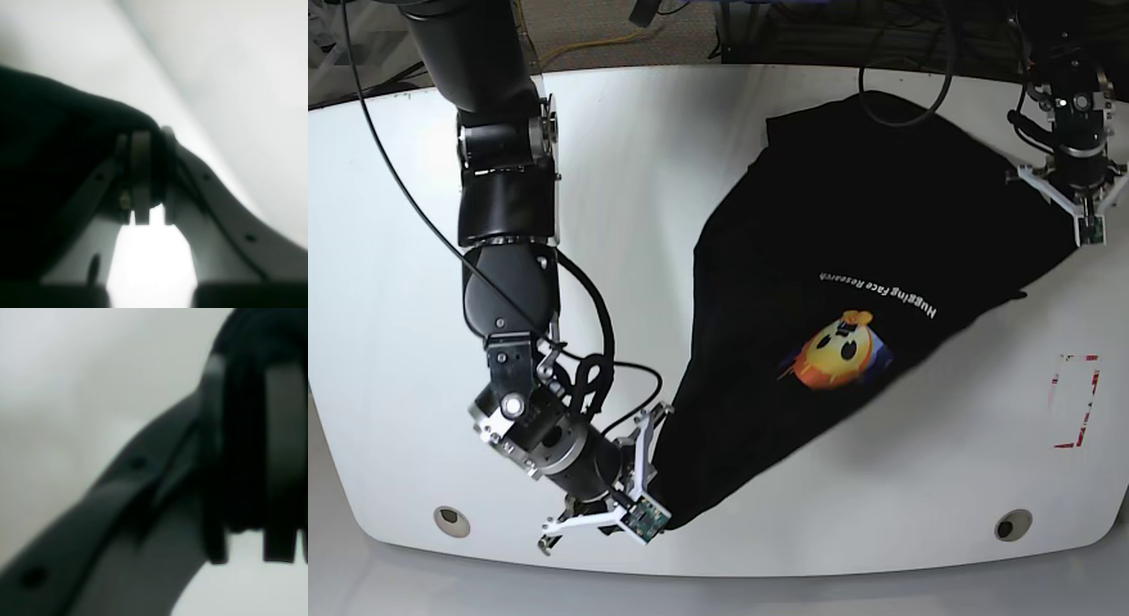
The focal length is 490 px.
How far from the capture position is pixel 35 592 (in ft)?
0.215

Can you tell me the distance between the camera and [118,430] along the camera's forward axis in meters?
0.271

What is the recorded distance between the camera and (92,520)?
0.075 m

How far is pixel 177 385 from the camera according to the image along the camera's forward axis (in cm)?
24.7
